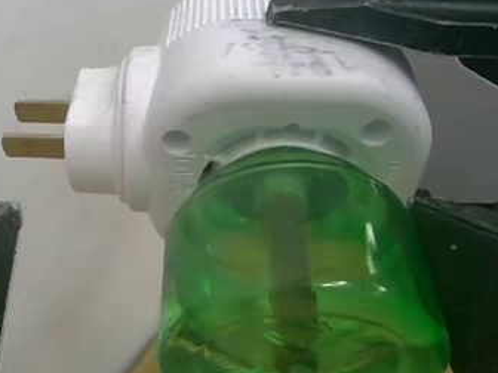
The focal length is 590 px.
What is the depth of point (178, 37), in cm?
10.2
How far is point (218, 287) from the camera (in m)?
0.083
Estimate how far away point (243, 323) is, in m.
0.081
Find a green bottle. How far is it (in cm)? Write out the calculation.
Location: (303, 324)
Opposite edges: (163, 290), (430, 290)
Size in the image = 430 − 163 = 267 px
Real size ≈ 3.9 cm
Depth = focal length × real size ÷ size in the image = 590 × 3.9 ÷ 267 = 8.6 cm
